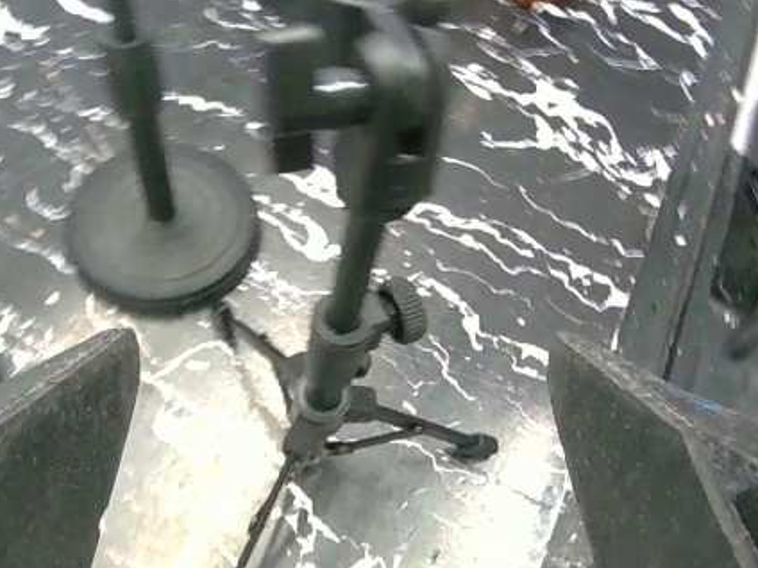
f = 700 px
Along the line the hand is pointing, how far ahead of the fingertips does the tripod stand at pixel (378, 97) lie?
Answer: 0.7 in
